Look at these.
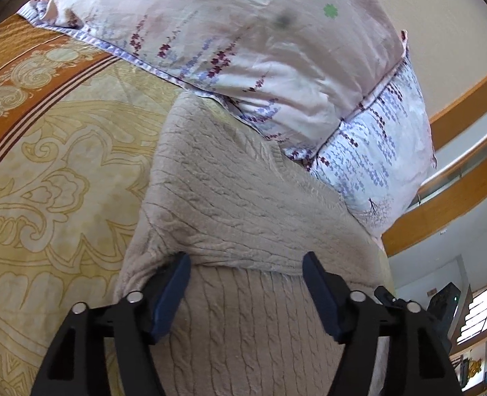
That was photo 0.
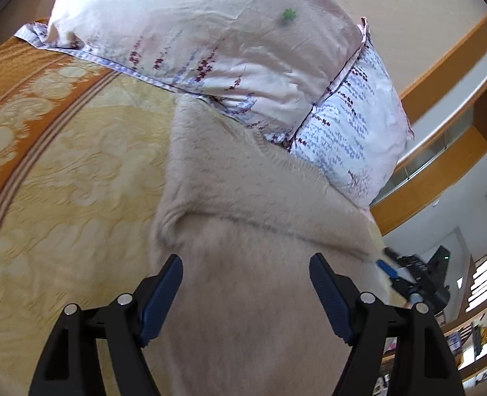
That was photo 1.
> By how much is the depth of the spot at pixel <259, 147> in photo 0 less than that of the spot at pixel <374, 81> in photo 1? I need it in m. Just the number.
0.124
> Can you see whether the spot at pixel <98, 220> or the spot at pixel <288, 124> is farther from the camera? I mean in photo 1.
spot at pixel <288, 124>
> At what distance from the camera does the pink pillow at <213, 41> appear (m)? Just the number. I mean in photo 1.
0.223
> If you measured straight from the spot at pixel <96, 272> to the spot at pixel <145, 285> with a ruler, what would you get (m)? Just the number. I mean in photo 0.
0.032
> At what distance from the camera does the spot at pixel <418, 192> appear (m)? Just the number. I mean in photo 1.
1.334
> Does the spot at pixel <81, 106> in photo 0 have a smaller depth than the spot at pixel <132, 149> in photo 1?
yep
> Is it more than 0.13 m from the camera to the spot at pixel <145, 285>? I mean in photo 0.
nope
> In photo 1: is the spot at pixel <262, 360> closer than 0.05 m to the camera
nope
